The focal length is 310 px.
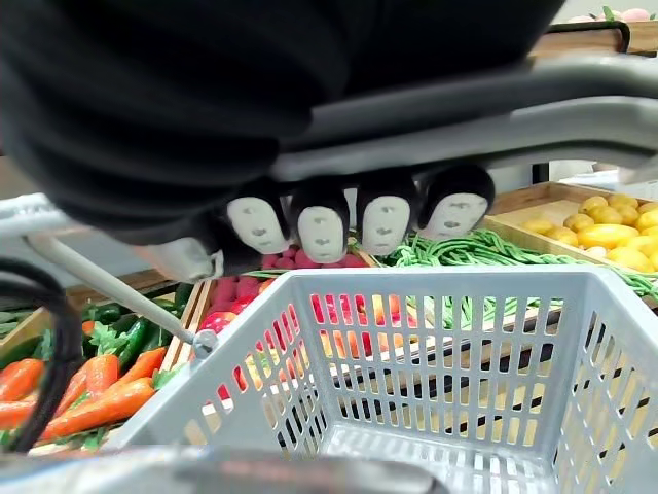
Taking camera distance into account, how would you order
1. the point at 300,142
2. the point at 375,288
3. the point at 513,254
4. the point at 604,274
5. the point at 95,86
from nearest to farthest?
the point at 95,86 < the point at 300,142 < the point at 604,274 < the point at 375,288 < the point at 513,254

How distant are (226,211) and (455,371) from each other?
0.878 feet

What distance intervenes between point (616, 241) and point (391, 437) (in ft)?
2.132

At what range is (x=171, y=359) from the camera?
44.8 centimetres

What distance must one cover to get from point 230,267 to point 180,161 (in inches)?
1.73

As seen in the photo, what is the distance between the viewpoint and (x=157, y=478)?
0.244 feet

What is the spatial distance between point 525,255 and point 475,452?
1.619 ft

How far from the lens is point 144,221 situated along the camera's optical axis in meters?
0.069

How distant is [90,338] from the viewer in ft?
1.857

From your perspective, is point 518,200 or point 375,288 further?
point 518,200

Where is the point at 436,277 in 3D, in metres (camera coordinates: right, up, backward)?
(0.103, -0.018, -0.282)

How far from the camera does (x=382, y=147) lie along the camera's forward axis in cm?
6.7

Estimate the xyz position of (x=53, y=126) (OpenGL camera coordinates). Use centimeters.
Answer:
(-4.3, 2.1, -4.9)

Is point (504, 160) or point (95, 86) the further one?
point (504, 160)

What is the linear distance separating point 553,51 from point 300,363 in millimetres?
690

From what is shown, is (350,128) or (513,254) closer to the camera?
(350,128)

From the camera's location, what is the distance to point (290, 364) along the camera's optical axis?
318 millimetres

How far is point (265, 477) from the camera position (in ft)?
0.231

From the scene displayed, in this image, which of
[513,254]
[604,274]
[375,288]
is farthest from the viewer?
[513,254]

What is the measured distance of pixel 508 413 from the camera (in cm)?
27.9

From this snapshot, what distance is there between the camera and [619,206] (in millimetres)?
822

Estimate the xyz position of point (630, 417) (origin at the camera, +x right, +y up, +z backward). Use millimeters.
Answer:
(165, -86, -164)

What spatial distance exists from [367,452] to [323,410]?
0.196ft
